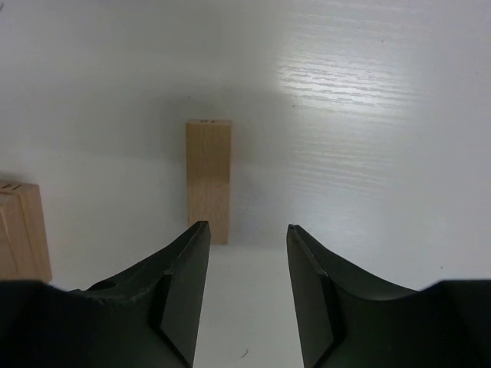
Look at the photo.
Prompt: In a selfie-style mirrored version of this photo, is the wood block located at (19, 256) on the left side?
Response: No.

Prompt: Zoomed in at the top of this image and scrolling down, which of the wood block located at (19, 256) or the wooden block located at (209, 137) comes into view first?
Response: The wooden block.

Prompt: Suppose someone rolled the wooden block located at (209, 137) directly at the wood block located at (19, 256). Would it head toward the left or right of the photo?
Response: Left.

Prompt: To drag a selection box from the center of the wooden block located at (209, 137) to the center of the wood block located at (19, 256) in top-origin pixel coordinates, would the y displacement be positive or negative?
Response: Positive.

